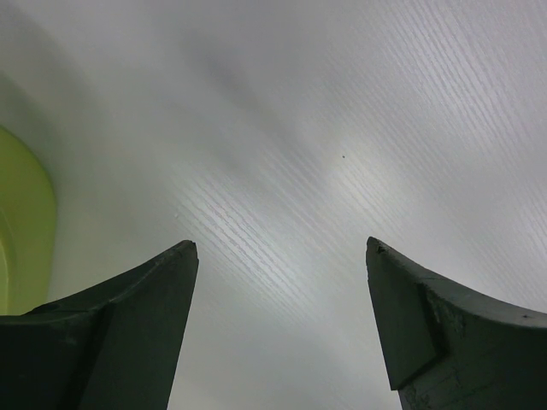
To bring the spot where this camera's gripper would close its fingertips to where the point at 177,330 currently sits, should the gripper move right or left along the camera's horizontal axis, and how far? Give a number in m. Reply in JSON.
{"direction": "left", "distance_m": 0.038}

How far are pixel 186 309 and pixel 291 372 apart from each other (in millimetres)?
175

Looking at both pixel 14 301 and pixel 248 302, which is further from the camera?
pixel 248 302

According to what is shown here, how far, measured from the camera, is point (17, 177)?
0.552ft

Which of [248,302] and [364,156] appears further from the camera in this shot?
[248,302]

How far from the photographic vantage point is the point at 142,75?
0.186m

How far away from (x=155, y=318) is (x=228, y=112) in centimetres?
12.9

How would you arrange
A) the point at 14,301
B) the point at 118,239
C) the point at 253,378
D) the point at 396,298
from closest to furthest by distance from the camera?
the point at 396,298, the point at 14,301, the point at 118,239, the point at 253,378

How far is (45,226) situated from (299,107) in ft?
0.536

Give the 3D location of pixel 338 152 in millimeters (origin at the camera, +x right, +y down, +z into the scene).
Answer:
(37, -32, 204)

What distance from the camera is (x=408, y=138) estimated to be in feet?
0.659

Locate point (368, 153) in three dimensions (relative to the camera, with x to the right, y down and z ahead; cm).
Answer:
(5.6, -3.2, 20.4)

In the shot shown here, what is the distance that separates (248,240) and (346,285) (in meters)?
0.079

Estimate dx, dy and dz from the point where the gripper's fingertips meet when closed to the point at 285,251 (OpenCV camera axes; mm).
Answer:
(5, 12, 80)

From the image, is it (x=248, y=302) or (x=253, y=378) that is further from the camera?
(x=253, y=378)

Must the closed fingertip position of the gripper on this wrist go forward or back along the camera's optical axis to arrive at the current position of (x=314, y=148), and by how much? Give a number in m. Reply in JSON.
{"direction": "forward", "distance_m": 0.053}

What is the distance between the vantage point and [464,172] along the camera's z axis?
20.9cm

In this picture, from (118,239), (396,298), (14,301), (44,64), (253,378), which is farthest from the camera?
(253,378)

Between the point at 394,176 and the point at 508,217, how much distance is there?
0.086 metres

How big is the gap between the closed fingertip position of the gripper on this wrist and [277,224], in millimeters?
72

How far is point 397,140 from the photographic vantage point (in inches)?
7.92

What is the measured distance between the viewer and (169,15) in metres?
0.175

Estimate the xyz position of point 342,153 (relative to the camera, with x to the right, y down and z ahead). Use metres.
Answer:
(0.039, -0.032, 0.204)

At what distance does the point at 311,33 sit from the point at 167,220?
14.3 cm

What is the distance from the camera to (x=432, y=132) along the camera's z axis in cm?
20.0

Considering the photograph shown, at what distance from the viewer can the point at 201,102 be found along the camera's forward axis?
192 mm

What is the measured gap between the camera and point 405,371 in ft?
0.329
